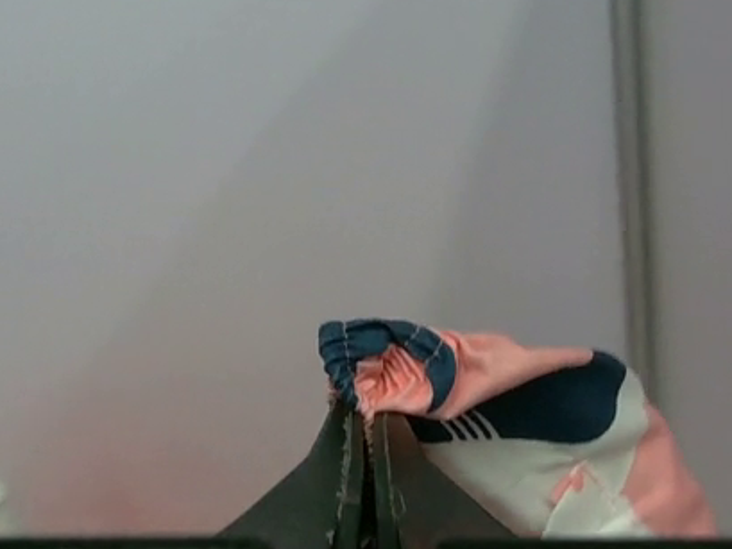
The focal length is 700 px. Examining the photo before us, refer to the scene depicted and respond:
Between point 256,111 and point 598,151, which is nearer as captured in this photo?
point 256,111

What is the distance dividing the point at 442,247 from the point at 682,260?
0.236m

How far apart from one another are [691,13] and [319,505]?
637 mm

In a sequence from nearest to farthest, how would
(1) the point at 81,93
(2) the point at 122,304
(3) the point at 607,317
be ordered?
(1) the point at 81,93, (2) the point at 122,304, (3) the point at 607,317

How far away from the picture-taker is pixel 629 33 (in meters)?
0.641

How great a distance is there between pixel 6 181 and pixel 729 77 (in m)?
0.617

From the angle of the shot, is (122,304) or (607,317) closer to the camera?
(122,304)

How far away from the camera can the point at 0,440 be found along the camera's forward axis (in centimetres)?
70.9

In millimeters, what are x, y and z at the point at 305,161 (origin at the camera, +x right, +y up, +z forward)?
(-56, 103, 658)

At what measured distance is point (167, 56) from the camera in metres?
0.604

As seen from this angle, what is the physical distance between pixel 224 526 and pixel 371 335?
740mm

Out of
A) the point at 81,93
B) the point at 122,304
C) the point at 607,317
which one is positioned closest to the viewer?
the point at 81,93

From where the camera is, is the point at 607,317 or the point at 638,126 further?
the point at 607,317

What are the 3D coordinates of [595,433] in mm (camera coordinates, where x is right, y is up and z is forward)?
(50, -35, 151)

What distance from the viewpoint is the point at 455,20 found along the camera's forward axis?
2.083 feet

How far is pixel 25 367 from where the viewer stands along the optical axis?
683 mm

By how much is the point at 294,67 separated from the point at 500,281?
0.304m

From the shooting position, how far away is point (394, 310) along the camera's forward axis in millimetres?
737

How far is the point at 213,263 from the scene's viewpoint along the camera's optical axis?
68.0cm

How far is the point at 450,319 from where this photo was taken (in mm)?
756

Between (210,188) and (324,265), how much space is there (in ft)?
0.437

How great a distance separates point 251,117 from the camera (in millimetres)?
633

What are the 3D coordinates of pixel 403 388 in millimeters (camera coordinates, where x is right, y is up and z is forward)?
(7, -22, 135)
